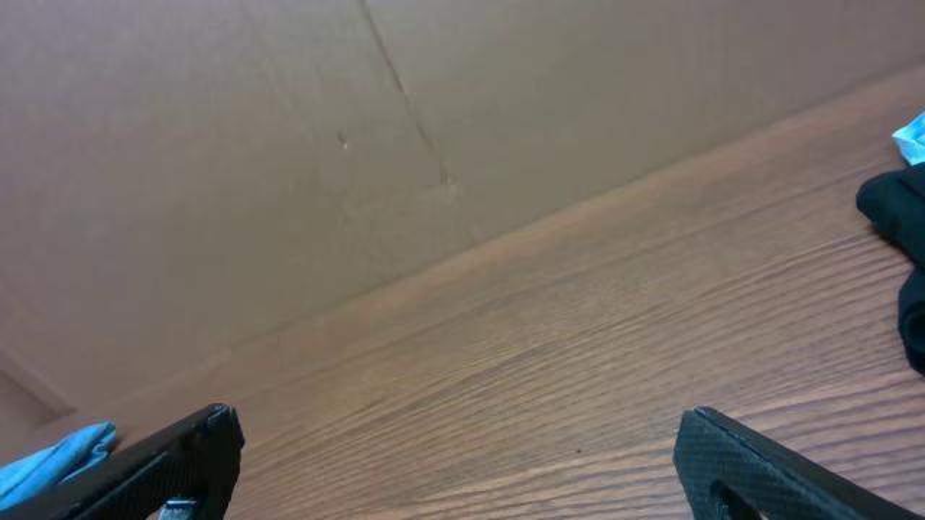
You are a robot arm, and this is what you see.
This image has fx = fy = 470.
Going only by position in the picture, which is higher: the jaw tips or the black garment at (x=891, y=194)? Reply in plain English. In the picture, the black garment at (x=891, y=194) appears higher than the jaw tips.
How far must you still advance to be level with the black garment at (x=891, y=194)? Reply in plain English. 0.239 metres from the fingertips.
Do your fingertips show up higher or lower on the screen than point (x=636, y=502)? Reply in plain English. In the picture, the fingertips appear higher than point (x=636, y=502).
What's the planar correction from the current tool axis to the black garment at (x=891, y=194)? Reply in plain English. The gripper should go 0.295 metres right and 0.021 metres down.
